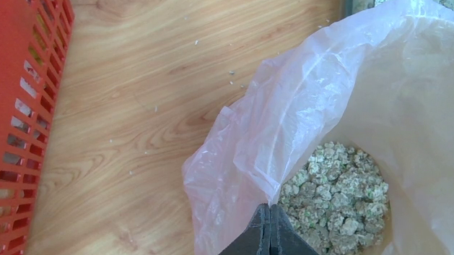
side shift to align with the bag located at (400, 84) (cm; positive means right) ... +10.9
the bag located at (400, 84) axial distance ahead of gripper (cm) ... 14.5
